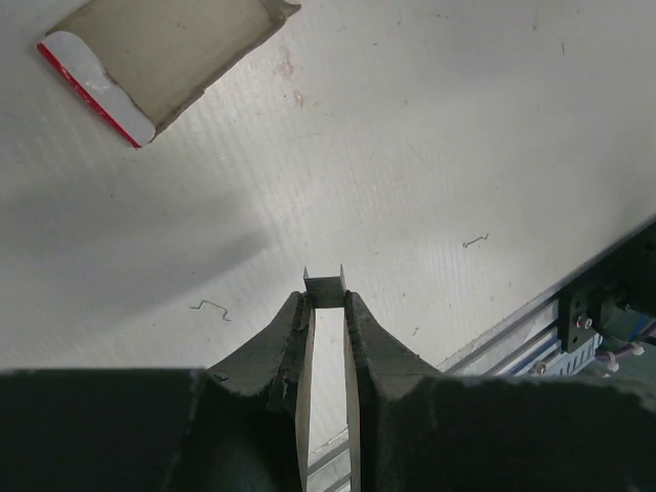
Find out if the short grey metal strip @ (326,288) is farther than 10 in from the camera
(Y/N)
N
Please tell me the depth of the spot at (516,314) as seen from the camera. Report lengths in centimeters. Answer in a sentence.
The spot at (516,314) appears at a camera distance of 30.1 cm.
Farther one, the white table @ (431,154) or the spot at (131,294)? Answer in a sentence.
Given the white table @ (431,154) and the spot at (131,294), the farther one from the lens is the white table @ (431,154).
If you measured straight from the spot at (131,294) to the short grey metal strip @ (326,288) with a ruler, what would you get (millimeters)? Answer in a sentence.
The 3D distance between the spot at (131,294) and the short grey metal strip @ (326,288) comes to 78 mm.
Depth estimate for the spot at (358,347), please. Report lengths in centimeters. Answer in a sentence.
The distance between the lens and the spot at (358,347) is 9.0 cm.
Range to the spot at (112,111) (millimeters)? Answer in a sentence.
The spot at (112,111) lies at roughly 125 mm from the camera.
